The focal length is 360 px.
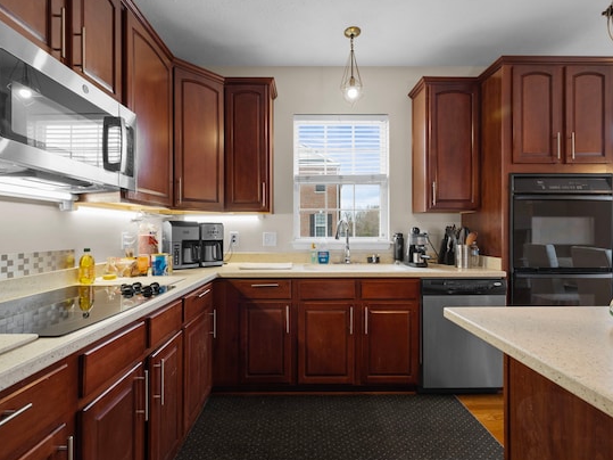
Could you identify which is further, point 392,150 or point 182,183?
point 392,150

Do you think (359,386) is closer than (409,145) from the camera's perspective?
Yes

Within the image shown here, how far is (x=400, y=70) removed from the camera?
319 centimetres

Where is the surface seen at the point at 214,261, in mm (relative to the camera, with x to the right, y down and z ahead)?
(-732, 248, 2831)

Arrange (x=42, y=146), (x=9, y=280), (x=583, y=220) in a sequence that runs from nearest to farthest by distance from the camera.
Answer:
(x=42, y=146)
(x=9, y=280)
(x=583, y=220)

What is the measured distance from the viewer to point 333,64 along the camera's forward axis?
310 centimetres

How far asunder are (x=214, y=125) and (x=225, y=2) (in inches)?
32.1

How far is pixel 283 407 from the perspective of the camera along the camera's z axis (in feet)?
7.82

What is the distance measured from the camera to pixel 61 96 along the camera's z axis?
131 centimetres

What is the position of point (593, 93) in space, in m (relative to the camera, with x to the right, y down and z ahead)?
(2.04, -0.97, 2.55)

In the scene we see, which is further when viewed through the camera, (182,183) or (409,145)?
(409,145)

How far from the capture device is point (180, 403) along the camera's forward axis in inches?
71.2

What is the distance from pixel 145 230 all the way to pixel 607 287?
3.27 metres

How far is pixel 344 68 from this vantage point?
3154 millimetres

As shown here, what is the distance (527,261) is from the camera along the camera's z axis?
2525 mm

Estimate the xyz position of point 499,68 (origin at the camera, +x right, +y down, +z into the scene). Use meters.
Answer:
(1.39, -1.16, 2.57)

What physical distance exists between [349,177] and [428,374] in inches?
68.0

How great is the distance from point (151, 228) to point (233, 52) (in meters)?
1.58

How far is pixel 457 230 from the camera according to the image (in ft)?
9.80

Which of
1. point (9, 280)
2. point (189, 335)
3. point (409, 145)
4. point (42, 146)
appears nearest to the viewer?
point (42, 146)

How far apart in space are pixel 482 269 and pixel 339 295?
112 cm

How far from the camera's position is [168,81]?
2425mm

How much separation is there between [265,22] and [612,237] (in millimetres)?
2848
